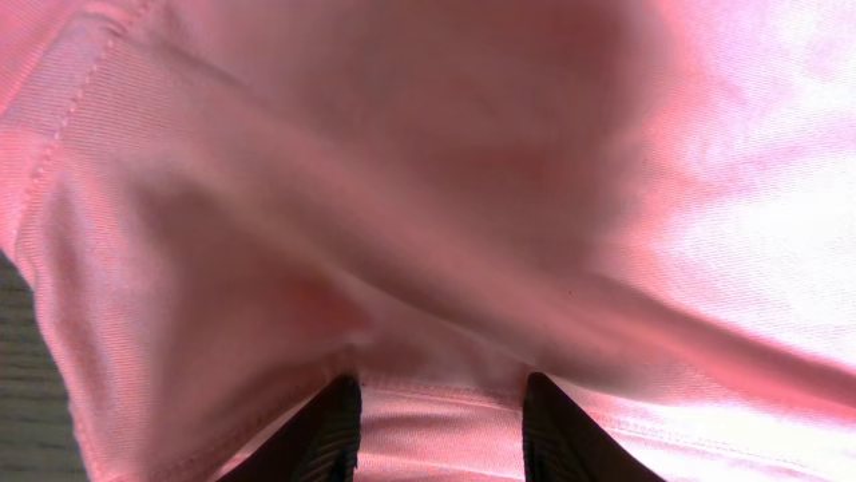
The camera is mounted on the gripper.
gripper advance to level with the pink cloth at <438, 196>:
0.5 in
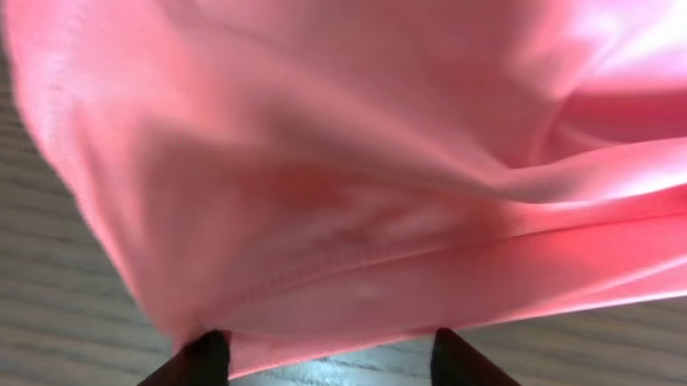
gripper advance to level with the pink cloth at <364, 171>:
0.8 in
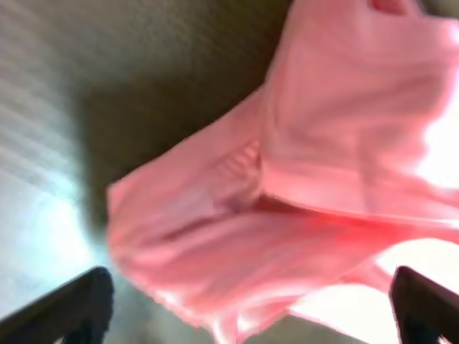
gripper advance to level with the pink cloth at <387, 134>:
1.2 in
